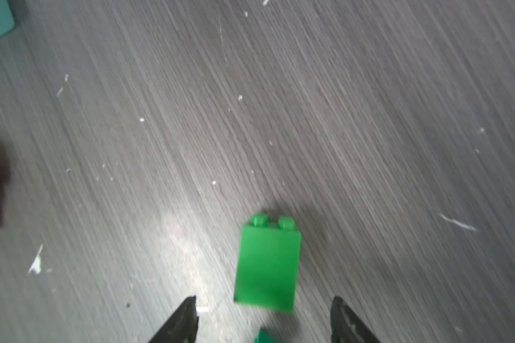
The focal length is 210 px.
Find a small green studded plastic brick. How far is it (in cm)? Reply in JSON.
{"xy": [270, 241], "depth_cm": 10.5}
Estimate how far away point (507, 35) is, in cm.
13.2
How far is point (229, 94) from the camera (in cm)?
14.4
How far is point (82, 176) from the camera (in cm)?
15.1
